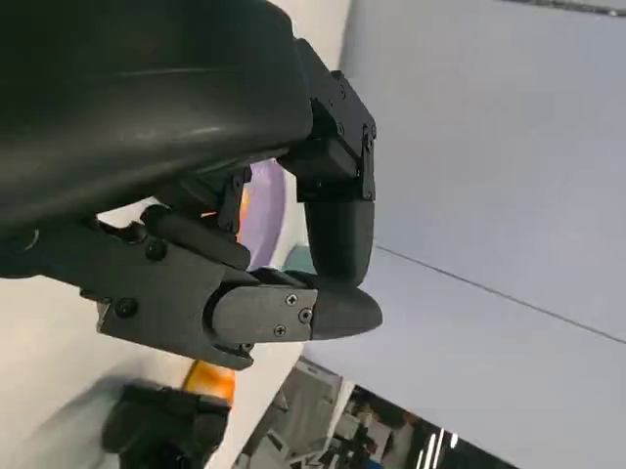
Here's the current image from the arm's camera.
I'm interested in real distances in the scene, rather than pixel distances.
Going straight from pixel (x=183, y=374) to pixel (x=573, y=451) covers 67.1 cm.
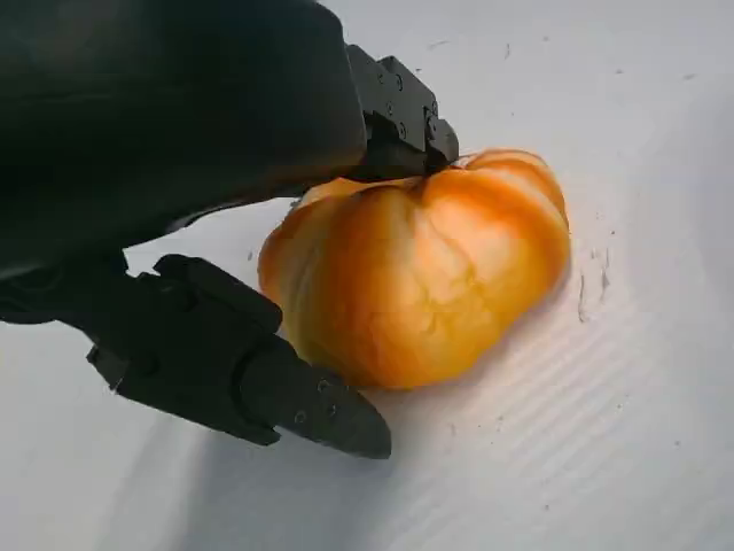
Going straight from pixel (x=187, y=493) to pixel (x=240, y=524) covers 2.6 cm.
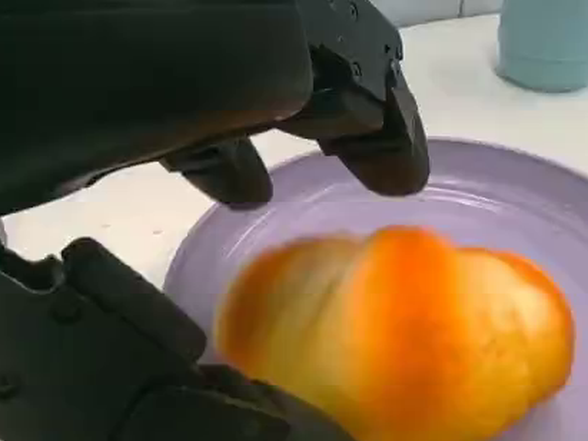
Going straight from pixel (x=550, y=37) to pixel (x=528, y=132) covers 6.6 cm.
